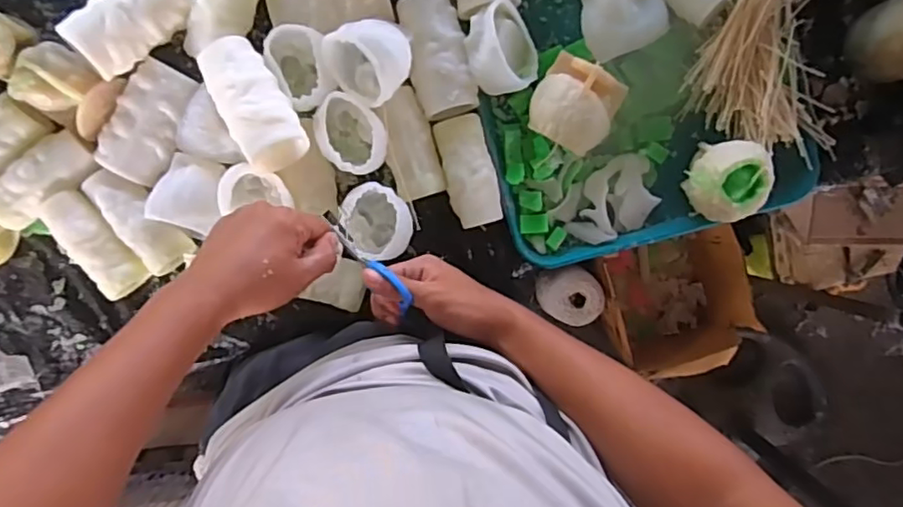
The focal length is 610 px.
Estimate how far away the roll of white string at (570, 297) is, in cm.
129.4
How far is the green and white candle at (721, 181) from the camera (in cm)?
62.0
